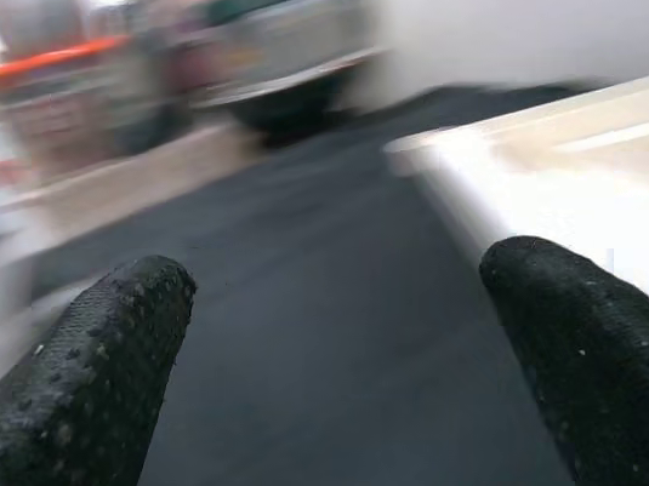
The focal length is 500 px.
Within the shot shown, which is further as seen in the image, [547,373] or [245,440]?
[245,440]

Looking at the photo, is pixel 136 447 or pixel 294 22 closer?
pixel 136 447

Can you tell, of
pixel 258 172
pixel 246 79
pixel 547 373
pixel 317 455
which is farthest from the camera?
pixel 246 79

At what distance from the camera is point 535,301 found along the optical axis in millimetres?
85

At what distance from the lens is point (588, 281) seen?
3.04 inches

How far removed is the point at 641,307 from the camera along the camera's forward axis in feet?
0.233

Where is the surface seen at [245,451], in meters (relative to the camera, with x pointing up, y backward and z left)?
(-0.124, -0.292, 0.047)

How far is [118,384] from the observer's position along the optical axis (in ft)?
0.219

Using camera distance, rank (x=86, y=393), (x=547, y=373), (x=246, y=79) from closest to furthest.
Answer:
(x=86, y=393) < (x=547, y=373) < (x=246, y=79)

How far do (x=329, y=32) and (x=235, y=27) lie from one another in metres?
0.174

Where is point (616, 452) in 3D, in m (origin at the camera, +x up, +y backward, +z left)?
(-0.028, -0.067, -0.039)

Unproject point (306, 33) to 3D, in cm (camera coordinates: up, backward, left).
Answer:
(38.1, -87.9, 3.3)

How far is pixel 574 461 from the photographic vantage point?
0.251 ft

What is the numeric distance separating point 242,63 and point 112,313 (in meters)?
0.952

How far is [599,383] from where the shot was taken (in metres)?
0.070

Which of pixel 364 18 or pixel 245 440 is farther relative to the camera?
pixel 364 18

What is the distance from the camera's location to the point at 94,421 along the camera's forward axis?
61 mm

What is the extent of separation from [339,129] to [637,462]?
794 mm

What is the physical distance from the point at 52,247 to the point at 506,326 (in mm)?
818

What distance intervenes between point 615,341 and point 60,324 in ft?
0.251

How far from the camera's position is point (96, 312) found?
0.070 meters

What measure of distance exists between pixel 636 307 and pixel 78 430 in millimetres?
76

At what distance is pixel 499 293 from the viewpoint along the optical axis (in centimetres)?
9.9
